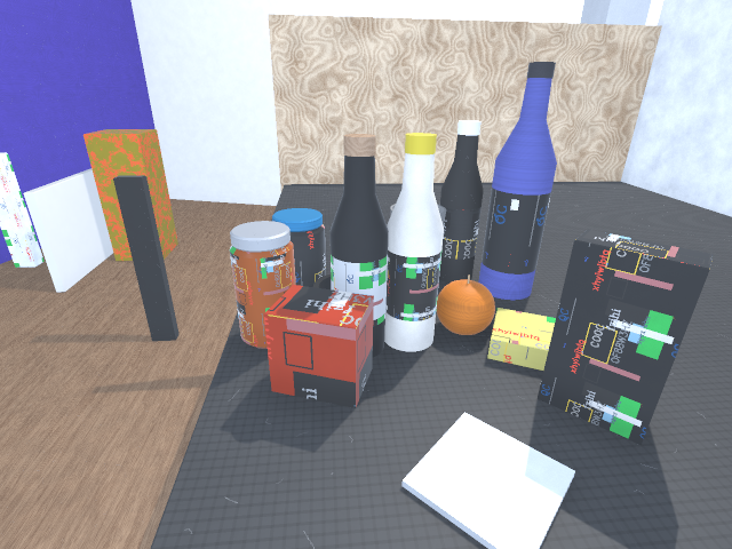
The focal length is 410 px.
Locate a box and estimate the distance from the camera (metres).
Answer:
[620,328], 0.329 metres

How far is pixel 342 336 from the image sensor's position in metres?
0.354

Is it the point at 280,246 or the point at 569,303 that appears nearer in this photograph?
the point at 569,303

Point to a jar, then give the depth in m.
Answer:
(260, 273), 0.424 m

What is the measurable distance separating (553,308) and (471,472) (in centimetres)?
32.2

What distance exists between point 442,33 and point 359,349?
106.0 cm

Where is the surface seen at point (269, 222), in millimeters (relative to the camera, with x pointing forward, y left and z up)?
(460, 108, 58)

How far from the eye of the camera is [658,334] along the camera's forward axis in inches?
12.31

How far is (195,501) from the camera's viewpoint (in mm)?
296

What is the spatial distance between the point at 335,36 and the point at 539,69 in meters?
0.780

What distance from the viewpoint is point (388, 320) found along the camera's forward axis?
0.467m

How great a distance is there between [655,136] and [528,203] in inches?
38.41

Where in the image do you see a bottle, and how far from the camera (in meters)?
(461, 206), 0.582 meters

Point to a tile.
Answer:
[491, 485]

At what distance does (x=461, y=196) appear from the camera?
576mm

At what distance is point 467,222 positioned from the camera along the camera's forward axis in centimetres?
59.2

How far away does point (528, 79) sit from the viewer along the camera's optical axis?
49.8 cm

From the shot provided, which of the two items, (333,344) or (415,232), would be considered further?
(415,232)

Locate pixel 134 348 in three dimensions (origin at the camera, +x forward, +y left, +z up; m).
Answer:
(1.631, 0.915, -0.292)

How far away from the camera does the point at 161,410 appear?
1325 millimetres

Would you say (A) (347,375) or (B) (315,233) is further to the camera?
(B) (315,233)
